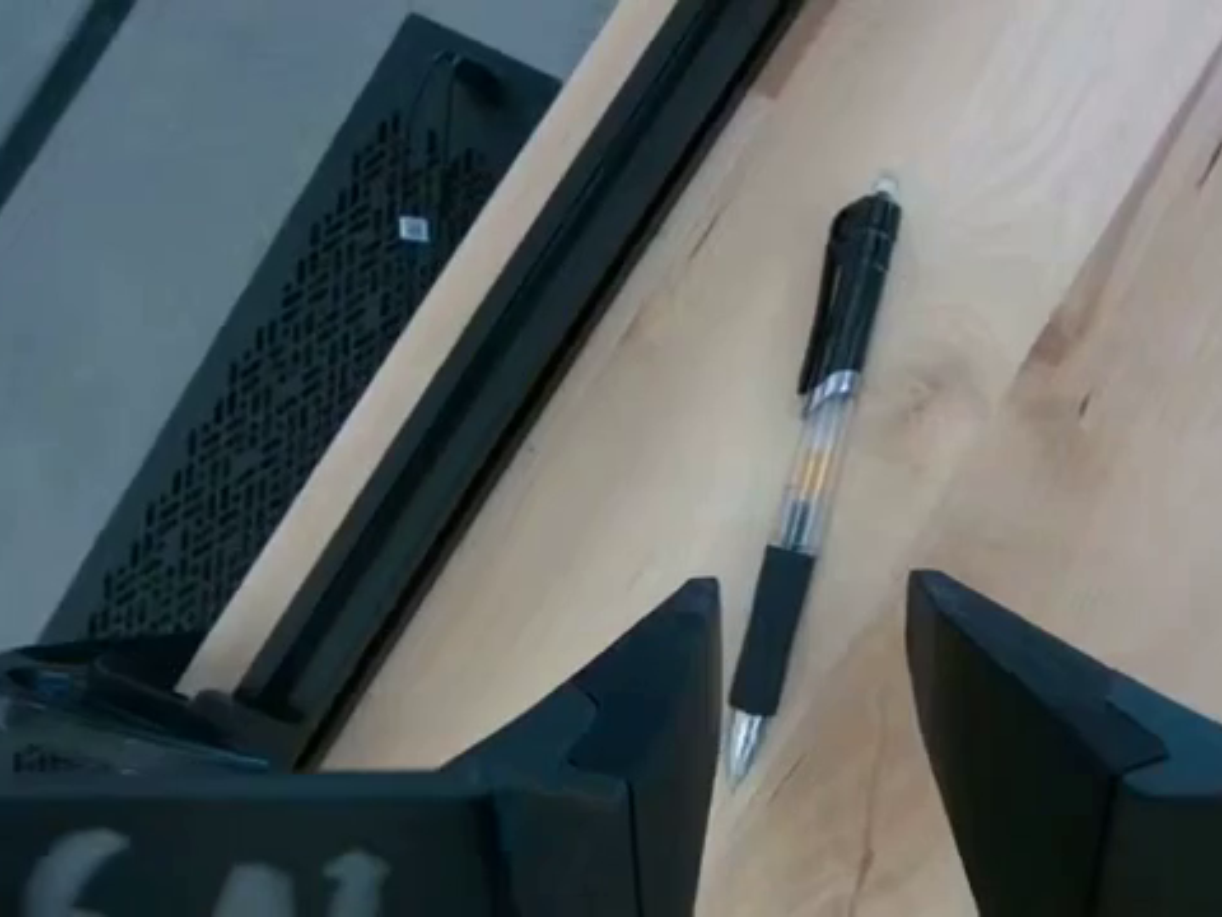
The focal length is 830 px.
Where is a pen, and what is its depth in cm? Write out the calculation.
Pixel: (864, 227)
Endpoints: (731, 777), (873, 188)
Size in pixels = √((873 − 731)² + (777 − 188)²) = 606 px
Actual size ≈ 14.2 cm
Distance from the camera = focal length × actual size / size in pixels = 830 × 14.2 / 606 = 19.4 cm
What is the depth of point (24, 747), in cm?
17.9
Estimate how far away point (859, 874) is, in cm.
18.3
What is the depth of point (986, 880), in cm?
8.1
